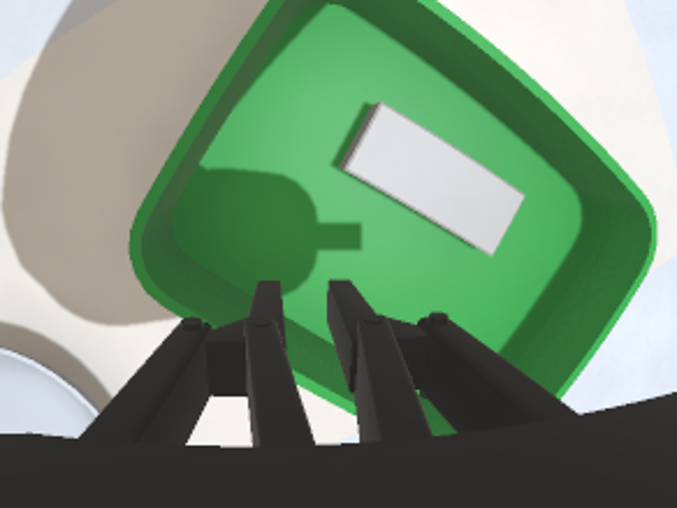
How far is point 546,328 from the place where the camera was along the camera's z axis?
238 millimetres

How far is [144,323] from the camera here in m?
0.230

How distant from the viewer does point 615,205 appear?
0.696 ft

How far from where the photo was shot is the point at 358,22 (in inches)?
8.09

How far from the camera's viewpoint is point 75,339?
22.7cm

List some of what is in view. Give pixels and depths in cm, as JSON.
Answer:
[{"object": "bin", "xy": [344, 226], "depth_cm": 22.8}, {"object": "block", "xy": [432, 177], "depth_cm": 20.7}]

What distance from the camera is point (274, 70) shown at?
8.12 inches

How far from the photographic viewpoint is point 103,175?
0.686 feet
